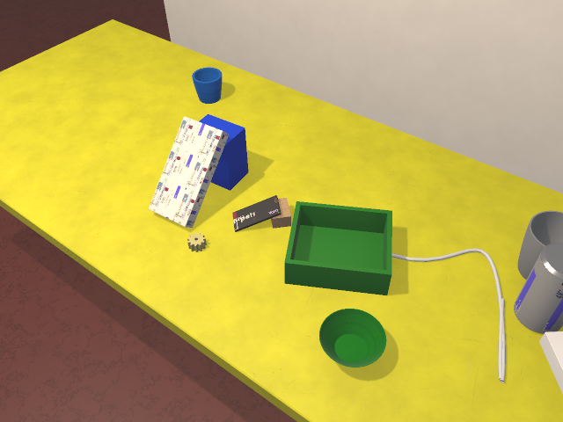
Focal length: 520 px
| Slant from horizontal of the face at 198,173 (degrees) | 44 |
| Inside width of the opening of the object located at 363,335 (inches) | 3.4 |
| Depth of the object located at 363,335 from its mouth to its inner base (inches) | 1.1 |
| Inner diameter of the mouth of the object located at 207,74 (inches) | 2.1 |
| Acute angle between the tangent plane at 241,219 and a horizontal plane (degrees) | 21 |
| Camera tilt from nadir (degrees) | 45 |
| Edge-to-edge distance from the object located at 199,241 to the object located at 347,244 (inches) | 5.4 |
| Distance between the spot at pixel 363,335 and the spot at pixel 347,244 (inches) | 6.6 |
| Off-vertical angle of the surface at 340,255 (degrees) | 90 |
